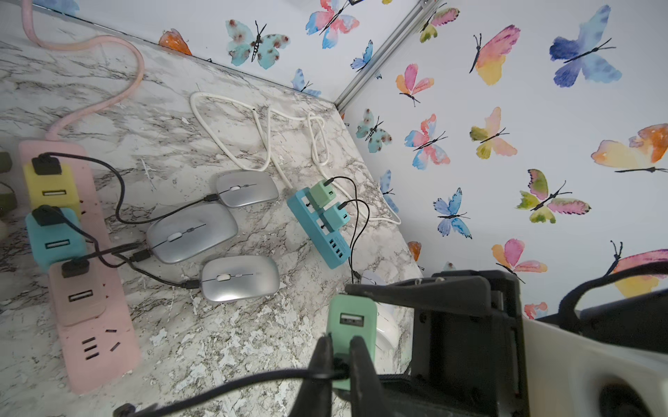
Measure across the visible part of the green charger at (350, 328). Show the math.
Physical span ≈ 2.1 cm
Edges: (327, 327), (376, 330)
Span in pixels = √((376 − 327)² + (330 − 327)²) = 49 px
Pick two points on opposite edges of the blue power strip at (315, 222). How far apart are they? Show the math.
Physical span ≈ 15.8 cm
Edges: (296, 193), (343, 263)
Span in pixels = √((343 − 296)² + (263 − 193)²) = 84 px
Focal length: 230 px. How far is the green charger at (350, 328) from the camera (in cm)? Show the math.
Distance = focal length × physical span / span in pixels = 230 × 2.1 / 49 = 9.9 cm
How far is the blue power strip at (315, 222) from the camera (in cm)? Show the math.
Distance = focal length × physical span / span in pixels = 230 × 15.8 / 84 = 43.3 cm
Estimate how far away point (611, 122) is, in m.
0.50
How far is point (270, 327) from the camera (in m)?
0.34
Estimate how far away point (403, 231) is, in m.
0.82
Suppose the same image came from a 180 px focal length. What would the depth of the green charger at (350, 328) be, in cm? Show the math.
Distance = focal length × physical span / span in pixels = 180 × 2.1 / 49 = 7.7 cm
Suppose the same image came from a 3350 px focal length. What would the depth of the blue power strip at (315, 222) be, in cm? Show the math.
Distance = focal length × physical span / span in pixels = 3350 × 15.8 / 84 = 630.1 cm
